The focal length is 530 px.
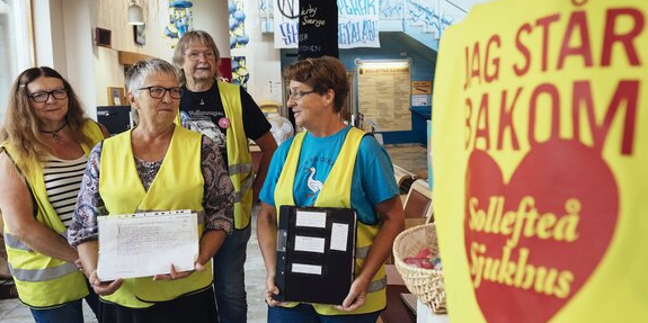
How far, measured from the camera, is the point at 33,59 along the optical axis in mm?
6187

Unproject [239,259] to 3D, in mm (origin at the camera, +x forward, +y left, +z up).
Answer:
(2417, 386, -448)

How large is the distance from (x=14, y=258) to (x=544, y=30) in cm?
199

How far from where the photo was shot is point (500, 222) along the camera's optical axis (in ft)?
2.06

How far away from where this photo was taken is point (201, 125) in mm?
2299

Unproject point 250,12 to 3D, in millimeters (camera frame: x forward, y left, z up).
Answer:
(12306, 1703, 3461)

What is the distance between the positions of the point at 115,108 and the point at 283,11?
629 cm

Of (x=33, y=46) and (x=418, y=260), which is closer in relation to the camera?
(x=418, y=260)

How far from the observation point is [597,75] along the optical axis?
1.75 ft

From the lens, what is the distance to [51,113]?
1.95 meters

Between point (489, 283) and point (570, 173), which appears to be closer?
point (570, 173)

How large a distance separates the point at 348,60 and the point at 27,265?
1297 cm

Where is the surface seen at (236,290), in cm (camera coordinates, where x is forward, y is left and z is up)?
(240, 40, -59)

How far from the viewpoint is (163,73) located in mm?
1688

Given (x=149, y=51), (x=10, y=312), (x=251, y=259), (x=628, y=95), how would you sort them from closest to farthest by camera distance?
(x=628, y=95), (x=10, y=312), (x=251, y=259), (x=149, y=51)

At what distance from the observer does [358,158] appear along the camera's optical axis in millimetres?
1686

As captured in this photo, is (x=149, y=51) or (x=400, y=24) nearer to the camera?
(x=149, y=51)

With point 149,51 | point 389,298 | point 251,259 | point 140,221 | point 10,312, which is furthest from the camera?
point 149,51

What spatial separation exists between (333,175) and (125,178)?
64 cm

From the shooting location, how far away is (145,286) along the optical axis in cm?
170

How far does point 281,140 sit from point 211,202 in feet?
16.1

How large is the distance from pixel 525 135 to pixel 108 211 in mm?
1398

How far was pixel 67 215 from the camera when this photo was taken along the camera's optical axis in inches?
74.4
